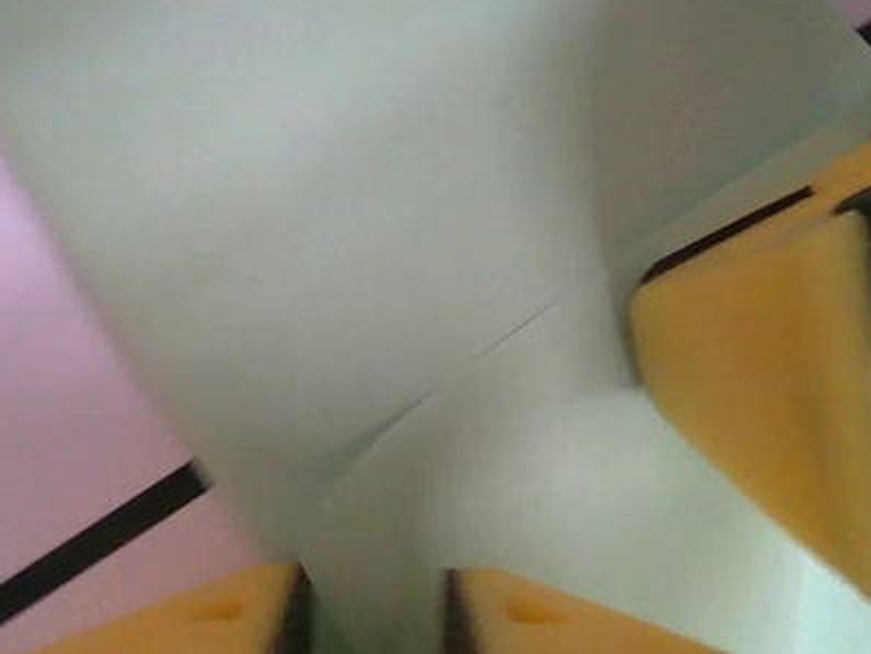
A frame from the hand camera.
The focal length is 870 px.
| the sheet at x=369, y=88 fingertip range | 59 millimetres |
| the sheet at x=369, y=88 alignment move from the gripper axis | left by 1 millimetre; up by 48 millimetres |
